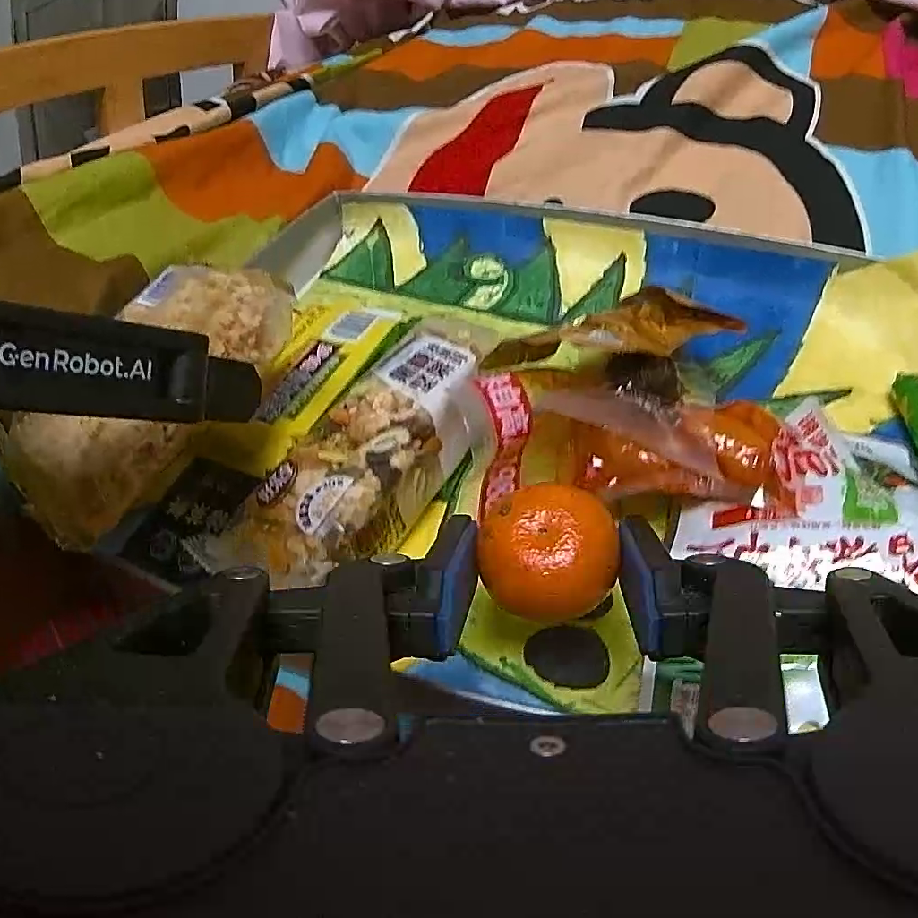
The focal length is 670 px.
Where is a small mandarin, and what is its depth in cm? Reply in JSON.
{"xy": [550, 547], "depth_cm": 13.1}
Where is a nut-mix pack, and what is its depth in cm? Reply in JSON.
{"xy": [362, 462], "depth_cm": 20.3}
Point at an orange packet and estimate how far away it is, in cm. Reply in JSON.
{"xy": [666, 444], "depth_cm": 18.5}
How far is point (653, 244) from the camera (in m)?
0.335
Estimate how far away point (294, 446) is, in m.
0.208
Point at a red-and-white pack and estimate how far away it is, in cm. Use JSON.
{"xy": [819, 552], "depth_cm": 18.5}
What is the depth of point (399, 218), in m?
0.360
